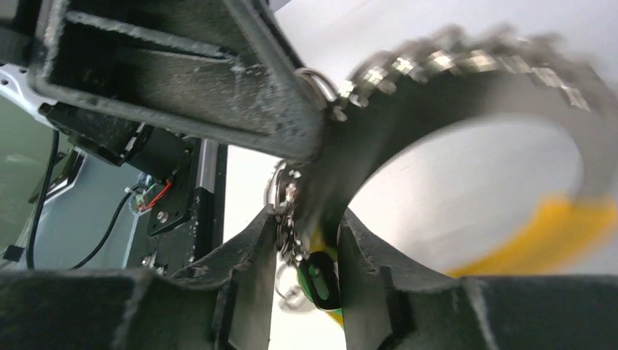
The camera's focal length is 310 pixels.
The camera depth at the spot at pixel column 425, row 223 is eight inches.
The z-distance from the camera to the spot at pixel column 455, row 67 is three inches.
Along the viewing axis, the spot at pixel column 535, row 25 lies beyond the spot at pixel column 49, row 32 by six inches.
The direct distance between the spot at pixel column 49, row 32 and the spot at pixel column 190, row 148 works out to thirteen inches.
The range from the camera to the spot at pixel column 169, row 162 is sixteen inches.
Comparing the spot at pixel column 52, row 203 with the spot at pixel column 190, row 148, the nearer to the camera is the spot at pixel column 190, row 148.
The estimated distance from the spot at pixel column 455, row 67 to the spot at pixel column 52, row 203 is thirty-three inches.
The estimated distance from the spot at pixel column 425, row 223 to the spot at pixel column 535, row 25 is seven inches.
